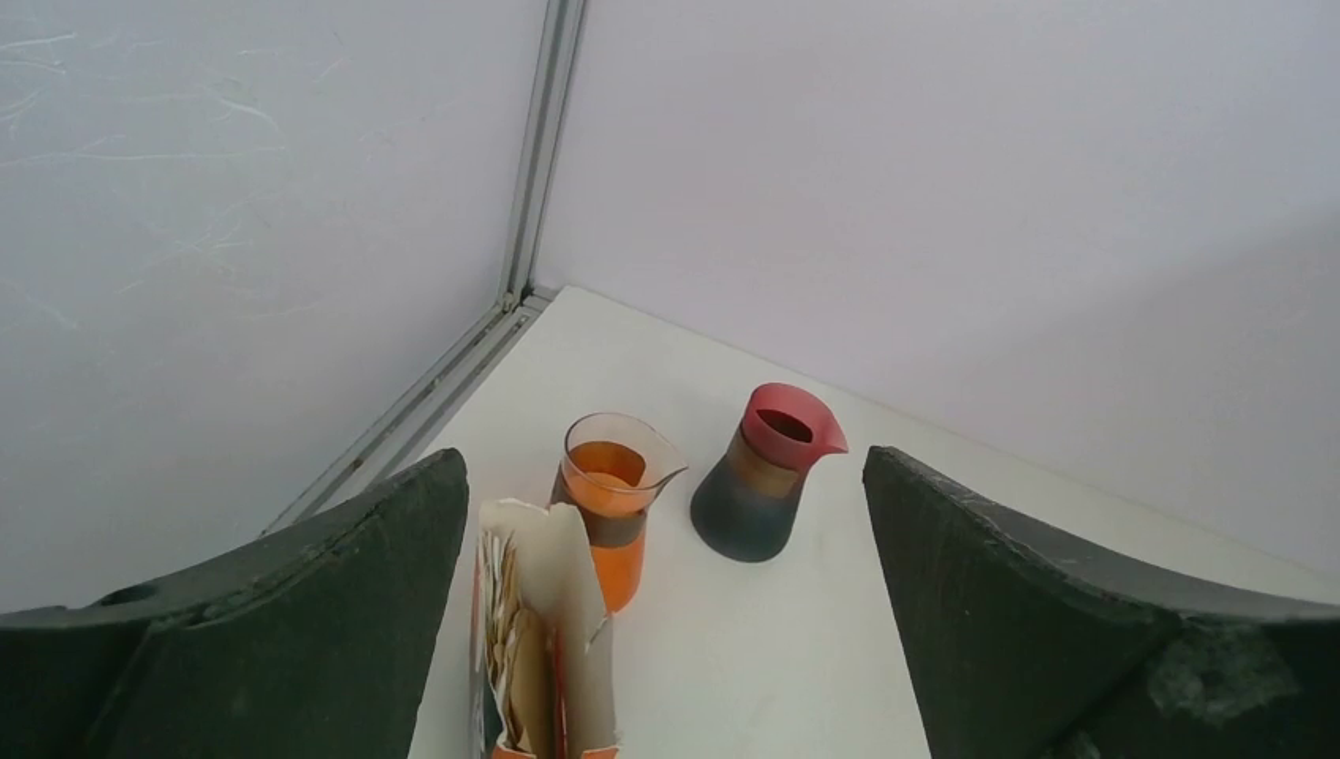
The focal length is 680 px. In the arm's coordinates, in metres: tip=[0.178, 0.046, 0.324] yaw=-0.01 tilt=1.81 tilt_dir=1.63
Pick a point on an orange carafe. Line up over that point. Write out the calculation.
Orange carafe: at (621, 462)
Where the gripper would land: below the image
Error right in the image ≈ 0.028 m
Error up in the image ≈ 0.241 m
Image right, in the arm's axes = (cos(yaw), sin(yaw)) = (cos(-0.01), sin(-0.01)) = (1.000, -0.010)
Image up, in the arm's axes = (-sin(yaw), cos(yaw)) = (0.010, 1.000)
Move = error right × image right + error up × image up = 0.028 × (1.000, -0.010) + 0.241 × (0.010, 1.000) = (0.030, 0.241) m
Target = tip + move = (0.178, 0.046) + (0.030, 0.241) = (0.208, 0.287) m
Length of the move = √(0.030² + 0.241²) = 0.243 m
Already lined up (within 0.02 m)? 0.243 ≥ 0.02, so no
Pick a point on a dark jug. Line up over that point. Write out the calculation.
Dark jug: at (789, 434)
Where the gripper would land: below the image
Error right in the image ≈ 0.162 m
Error up in the image ≈ 0.311 m
Image right, in the arm's axes = (cos(yaw), sin(yaw)) = (cos(-0.01), sin(-0.01)) = (1.000, -0.010)
Image up, in the arm's axes = (-sin(yaw), cos(yaw)) = (0.010, 1.000)
Move = error right × image right + error up × image up = 0.162 × (1.000, -0.010) + 0.311 × (0.010, 1.000) = (0.165, 0.309) m
Target = tip + move = (0.178, 0.046) + (0.165, 0.309) = (0.343, 0.355) m
Length of the move = √(0.165² + 0.309²) = 0.350 m
Already lined up (within 0.02 m)? 0.350 ≥ 0.02, so no
